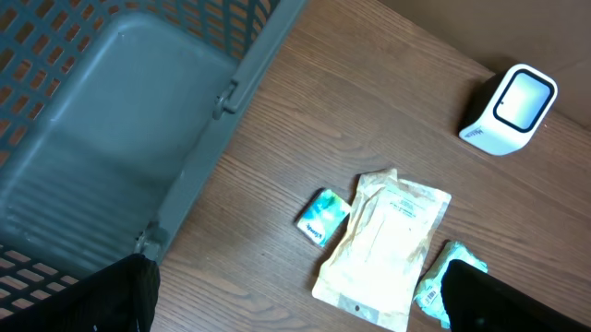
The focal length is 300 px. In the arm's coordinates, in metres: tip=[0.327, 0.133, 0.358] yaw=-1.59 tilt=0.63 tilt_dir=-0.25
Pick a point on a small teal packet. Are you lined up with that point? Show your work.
Small teal packet: pixel (327, 211)
Spot straight below the gripper: (254, 225)
Offset right in the image ~ 0.103 m
Offset up in the image ~ 0.022 m
Image right, in the arm's axes = (cos(yaw), sin(yaw)) = (cos(-1.59), sin(-1.59)) = (-0.019, -1.000)
Image up, in the arm's axes = (-sin(yaw), cos(yaw)) = (1.000, -0.019)
Move = offset right * image right + offset up * image up = 0.103 * (-0.019, -1.000) + 0.022 * (1.000, -0.019) = (0.020, -0.103) m
Goal = tip + move = (0.327, 0.133) + (0.020, -0.103) = (0.347, 0.030) m
Length of the move = sqrt(0.020**2 + (-0.103)**2) = 0.105 m
Lined up (within 0.02 m)? 0.105 >= 0.02, so no
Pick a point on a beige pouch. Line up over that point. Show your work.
Beige pouch: pixel (370, 271)
Spot straight below the gripper: (254, 225)
Offset right in the image ~ 0.168 m
Offset up in the image ~ -0.064 m
Image right, in the arm's axes = (cos(yaw), sin(yaw)) = (cos(-1.59), sin(-1.59)) = (-0.019, -1.000)
Image up, in the arm's axes = (-sin(yaw), cos(yaw)) = (1.000, -0.019)
Move = offset right * image right + offset up * image up = 0.168 * (-0.019, -1.000) + (-0.064) * (1.000, -0.019) = (-0.067, -0.167) m
Goal = tip + move = (0.327, 0.133) + (-0.067, -0.167) = (0.260, -0.034) m
Length of the move = sqrt((-0.067)**2 + (-0.167)**2) = 0.180 m
Lined up already (within 0.02 m)? 0.180 >= 0.02, so no
